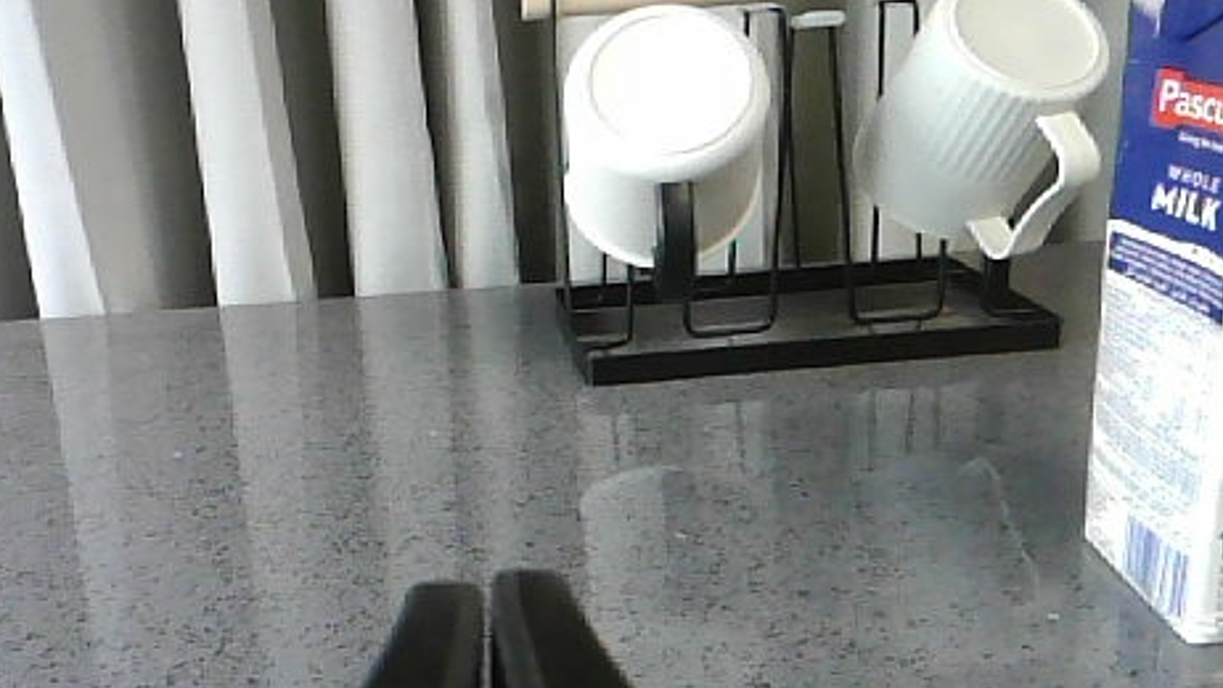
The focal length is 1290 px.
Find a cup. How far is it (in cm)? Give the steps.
Position in the image: (956, 141)
Edge pixels: (906, 61), (1094, 174)
Apparent size = sqrt((1094 - 906)^2 + (174 - 61)^2) = 219 px
Actual size ≈ 9.2 cm
Depth = focal length * actual size / apparent size = 1290 * 9.2 / 219 = 54.2 cm
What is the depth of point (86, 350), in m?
0.711
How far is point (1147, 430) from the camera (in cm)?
38.4
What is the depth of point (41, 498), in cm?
51.7
